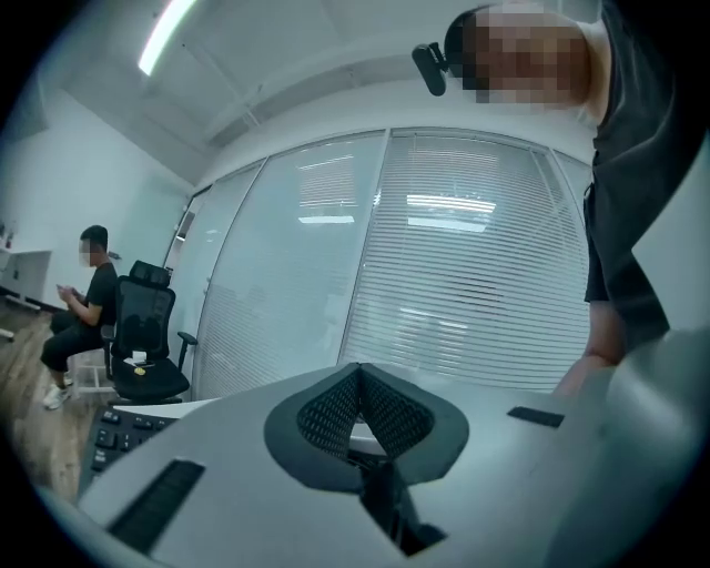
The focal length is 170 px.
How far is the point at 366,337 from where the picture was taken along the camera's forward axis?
0.571 metres

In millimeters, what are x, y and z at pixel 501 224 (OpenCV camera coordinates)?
(571, -233, 517)

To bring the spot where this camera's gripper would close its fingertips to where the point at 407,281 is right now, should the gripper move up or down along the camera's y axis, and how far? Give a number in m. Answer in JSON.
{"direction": "up", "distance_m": 0.062}

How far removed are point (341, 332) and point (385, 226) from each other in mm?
452

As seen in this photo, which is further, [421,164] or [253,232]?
[253,232]

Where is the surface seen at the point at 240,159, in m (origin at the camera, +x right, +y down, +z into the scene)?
(-1.333, -1.428, 1.421)

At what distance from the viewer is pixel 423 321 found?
529 mm

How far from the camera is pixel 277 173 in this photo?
3.401 ft

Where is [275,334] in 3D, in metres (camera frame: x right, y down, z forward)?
(-0.360, 0.226, 0.685)

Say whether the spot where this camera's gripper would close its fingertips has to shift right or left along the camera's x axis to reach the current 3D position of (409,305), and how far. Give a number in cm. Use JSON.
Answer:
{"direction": "right", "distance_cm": 17.4}

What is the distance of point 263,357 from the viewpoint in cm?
67.7

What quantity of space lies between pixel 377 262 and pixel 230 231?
1.127 metres

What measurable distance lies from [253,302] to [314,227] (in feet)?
1.595

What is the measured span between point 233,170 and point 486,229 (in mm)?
2277

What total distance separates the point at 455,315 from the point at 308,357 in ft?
1.821

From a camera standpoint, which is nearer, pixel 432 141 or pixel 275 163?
pixel 432 141

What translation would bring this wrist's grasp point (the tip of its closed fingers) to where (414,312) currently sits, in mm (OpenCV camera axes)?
(187, 44, 436)

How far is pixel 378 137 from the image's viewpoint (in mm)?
832

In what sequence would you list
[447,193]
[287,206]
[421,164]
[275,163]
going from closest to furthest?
[447,193] → [421,164] → [287,206] → [275,163]

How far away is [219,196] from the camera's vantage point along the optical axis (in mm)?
1318

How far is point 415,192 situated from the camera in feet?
2.180

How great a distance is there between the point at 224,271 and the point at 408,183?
1.191 metres

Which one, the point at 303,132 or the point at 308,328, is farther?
the point at 303,132

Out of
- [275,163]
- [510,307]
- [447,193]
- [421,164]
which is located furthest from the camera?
[275,163]

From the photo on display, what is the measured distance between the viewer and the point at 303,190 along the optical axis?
0.878 metres

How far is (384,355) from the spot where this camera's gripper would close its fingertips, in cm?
47.6

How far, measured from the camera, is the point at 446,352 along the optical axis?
1.573 feet
